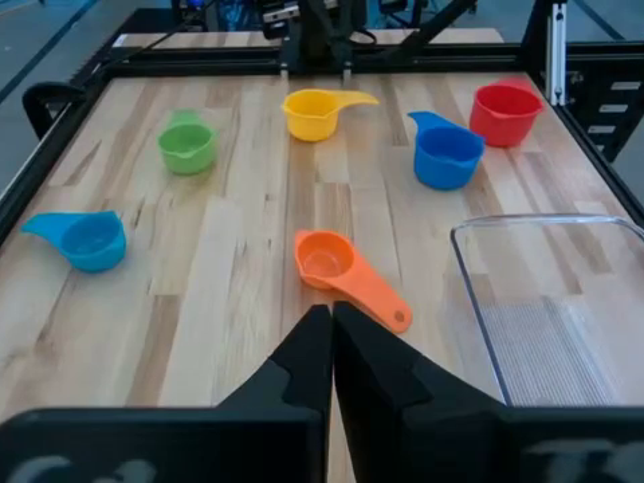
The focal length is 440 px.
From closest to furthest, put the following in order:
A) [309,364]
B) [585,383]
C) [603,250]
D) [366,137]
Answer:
1. [309,364]
2. [585,383]
3. [603,250]
4. [366,137]

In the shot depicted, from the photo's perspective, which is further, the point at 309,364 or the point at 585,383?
the point at 585,383

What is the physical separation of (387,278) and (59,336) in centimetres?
32.5

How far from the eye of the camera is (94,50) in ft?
9.112

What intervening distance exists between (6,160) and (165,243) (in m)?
2.011

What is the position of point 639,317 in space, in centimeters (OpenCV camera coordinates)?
(29.8, 7.2, 42.9)

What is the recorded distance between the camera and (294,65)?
73.3 cm

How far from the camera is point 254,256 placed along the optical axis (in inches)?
18.37

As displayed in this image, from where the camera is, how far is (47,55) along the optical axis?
272.0cm

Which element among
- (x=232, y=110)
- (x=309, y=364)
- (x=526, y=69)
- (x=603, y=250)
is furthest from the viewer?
(x=526, y=69)

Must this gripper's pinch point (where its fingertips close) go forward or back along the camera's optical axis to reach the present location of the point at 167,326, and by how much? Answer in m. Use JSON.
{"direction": "forward", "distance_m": 0.293}

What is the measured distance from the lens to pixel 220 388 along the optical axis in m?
0.364

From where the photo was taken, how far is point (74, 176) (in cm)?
55.3

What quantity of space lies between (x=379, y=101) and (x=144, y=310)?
481 millimetres

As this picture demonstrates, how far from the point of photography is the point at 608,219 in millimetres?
502

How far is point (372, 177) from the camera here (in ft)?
1.844

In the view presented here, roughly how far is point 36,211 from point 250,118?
1.047 ft

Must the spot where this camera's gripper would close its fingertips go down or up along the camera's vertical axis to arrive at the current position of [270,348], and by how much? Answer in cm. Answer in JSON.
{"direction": "down", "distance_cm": 7.7}

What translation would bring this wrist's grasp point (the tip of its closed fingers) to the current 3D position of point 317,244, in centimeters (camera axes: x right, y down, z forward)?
(-0.7, -1.7, 33.9)

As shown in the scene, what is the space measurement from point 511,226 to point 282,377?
1.631 feet

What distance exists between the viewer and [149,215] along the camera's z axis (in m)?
0.505

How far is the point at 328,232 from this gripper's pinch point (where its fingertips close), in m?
0.338

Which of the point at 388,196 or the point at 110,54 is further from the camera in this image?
the point at 110,54

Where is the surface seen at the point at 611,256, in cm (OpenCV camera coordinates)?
(30.5, 1.7, 48.2)

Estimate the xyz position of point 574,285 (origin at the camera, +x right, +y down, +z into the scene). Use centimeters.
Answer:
(25.2, 4.4, 45.3)

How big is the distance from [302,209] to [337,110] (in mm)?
162

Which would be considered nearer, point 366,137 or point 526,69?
point 366,137
